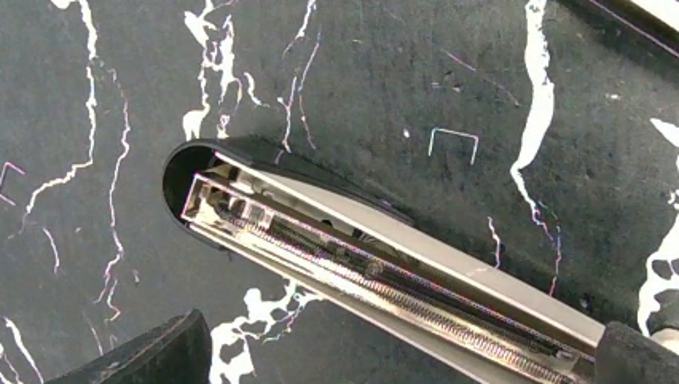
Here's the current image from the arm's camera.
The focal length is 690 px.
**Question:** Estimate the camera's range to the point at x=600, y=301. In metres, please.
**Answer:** 0.183m or so.

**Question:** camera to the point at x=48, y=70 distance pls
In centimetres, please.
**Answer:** Roughly 22.6cm.

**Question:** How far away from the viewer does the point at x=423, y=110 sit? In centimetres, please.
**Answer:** The point at x=423, y=110 sits about 18.9cm away.

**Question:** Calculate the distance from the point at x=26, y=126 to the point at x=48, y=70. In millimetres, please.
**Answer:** 21mm

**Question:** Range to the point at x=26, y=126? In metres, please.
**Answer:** Its depth is about 0.233m.

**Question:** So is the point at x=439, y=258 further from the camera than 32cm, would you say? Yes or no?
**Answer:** no

